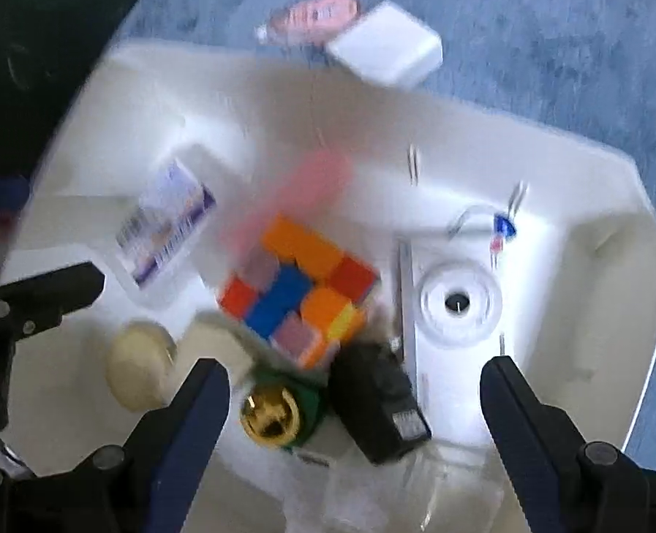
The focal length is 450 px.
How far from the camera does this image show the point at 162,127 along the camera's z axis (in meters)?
0.290

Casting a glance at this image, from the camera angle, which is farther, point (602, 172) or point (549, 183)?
point (549, 183)

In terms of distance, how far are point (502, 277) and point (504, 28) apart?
0.175 m

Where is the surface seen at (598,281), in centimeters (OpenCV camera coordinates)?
(14.4, 0.9, 21.1)

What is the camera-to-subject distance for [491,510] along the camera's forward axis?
20.8 centimetres

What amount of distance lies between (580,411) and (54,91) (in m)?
0.595

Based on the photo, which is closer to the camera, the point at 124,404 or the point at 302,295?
the point at 302,295

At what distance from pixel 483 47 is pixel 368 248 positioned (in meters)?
0.159

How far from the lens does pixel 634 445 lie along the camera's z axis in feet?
0.641

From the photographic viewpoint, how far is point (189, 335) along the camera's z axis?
248 millimetres

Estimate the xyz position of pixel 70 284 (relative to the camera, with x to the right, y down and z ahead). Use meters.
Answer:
(-0.090, 0.007, 0.139)

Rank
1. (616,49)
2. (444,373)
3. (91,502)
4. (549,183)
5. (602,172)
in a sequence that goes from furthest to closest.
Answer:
(616,49), (444,373), (549,183), (602,172), (91,502)

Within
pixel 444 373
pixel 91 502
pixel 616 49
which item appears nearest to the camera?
pixel 91 502

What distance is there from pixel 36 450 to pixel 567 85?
15.36 inches

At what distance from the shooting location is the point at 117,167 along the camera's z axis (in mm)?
269

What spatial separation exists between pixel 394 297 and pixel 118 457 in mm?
187

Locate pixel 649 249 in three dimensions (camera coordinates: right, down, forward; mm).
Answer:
(138, -6, 159)

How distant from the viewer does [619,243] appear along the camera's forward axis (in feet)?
0.625

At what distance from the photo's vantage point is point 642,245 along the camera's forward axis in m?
0.167

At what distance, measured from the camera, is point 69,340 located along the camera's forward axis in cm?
27.5

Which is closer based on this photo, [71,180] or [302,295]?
[302,295]

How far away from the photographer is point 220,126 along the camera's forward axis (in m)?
0.292

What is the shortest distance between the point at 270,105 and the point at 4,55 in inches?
15.87
